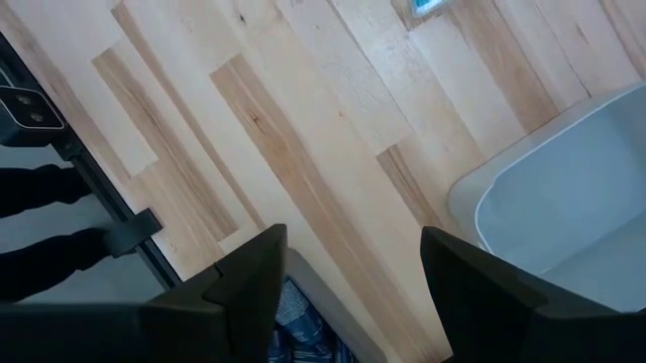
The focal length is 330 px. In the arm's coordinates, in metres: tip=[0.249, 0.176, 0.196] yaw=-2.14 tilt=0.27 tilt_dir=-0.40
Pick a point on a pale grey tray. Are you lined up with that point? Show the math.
Pale grey tray: at (565, 192)
Going straight down, the gripper lands at: (344, 183)
Offset right in the image ≈ 0.211 m
Offset up in the image ≈ -0.007 m
Image right, in the arm's axes = (cos(yaw), sin(yaw)) = (cos(-2.14), sin(-2.14)) = (-0.539, -0.842)
Image up, in the arm's axes = (-sin(yaw), cos(yaw)) = (0.842, -0.539)
Move = offset right * image right + offset up * image up = 0.211 * (-0.539, -0.842) + (-0.007) * (0.842, -0.539) = (-0.120, -0.174) m
Target = tip + move = (0.249, 0.176) + (-0.120, -0.174) = (0.129, 0.002) m
Length of the move = sqrt((-0.120)^2 + (-0.174)^2) = 0.211 m
Lined up (within 0.02 m)? 0.211 >= 0.02, so no
